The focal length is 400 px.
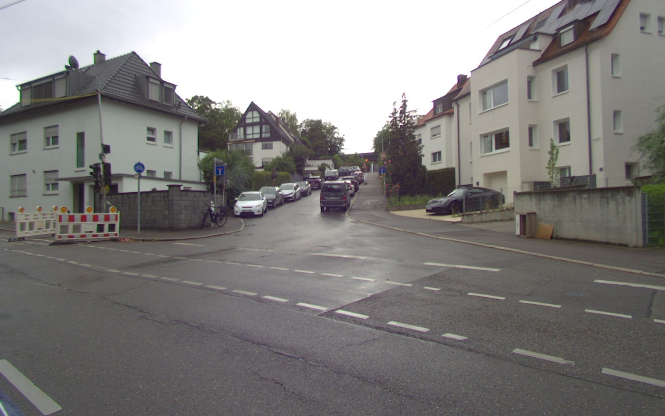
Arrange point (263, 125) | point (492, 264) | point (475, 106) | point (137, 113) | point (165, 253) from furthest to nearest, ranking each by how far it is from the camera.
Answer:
point (263, 125) > point (475, 106) > point (137, 113) > point (165, 253) > point (492, 264)

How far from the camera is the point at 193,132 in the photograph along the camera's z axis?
3018cm

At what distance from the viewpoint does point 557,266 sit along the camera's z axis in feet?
26.6

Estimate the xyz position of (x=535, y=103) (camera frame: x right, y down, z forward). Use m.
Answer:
(12.71, -6.39, 25.74)

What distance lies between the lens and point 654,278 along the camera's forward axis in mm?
6911

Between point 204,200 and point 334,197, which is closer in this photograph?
point 204,200

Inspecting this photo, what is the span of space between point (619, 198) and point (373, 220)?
12.1 m

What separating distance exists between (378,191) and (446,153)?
835cm

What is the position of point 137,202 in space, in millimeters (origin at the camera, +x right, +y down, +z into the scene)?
(-9085, -226, 18240)

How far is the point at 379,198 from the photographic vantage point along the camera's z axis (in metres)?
37.6

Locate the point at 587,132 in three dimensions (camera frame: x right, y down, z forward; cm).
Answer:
(1397, -405, 2279)

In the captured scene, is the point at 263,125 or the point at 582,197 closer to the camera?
the point at 582,197

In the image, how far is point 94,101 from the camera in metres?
23.7

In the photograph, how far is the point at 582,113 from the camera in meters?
22.9

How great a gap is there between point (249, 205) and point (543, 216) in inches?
632

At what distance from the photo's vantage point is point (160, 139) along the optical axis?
27420 mm

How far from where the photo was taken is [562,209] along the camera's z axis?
41.7 feet

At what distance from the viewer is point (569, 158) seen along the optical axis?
2384 cm

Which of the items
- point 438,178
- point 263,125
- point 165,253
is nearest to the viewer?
point 165,253

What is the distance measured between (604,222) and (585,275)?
5.23 meters

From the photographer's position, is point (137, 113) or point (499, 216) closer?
point (499, 216)

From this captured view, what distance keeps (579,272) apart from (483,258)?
199 centimetres

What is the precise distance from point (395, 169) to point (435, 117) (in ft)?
65.3
